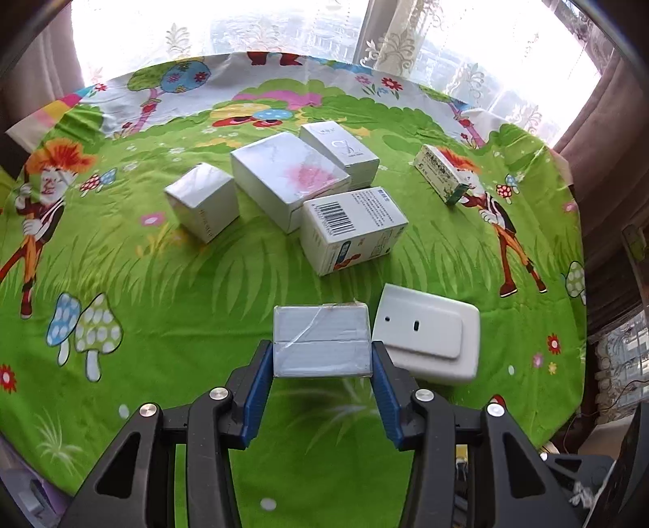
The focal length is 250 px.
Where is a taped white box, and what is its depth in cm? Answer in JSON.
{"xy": [316, 341], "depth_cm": 11.1}
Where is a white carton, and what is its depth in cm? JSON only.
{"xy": [352, 228], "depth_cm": 15.8}
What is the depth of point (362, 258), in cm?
19.1
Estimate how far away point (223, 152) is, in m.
0.24
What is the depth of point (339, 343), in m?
0.11
